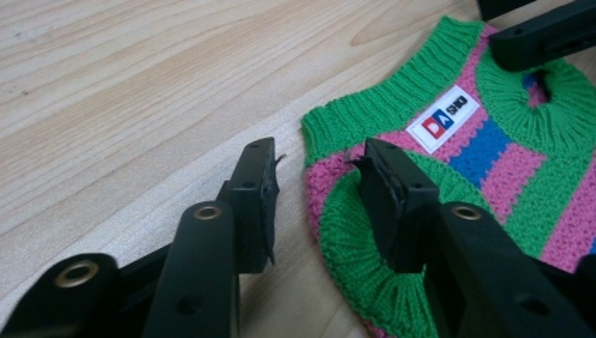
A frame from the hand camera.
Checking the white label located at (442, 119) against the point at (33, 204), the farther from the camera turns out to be the white label located at (442, 119).
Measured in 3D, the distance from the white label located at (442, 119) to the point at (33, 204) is 15.2 cm.
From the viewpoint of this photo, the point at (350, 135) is 10.8 cm away.
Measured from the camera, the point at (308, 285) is 9.9 cm away.
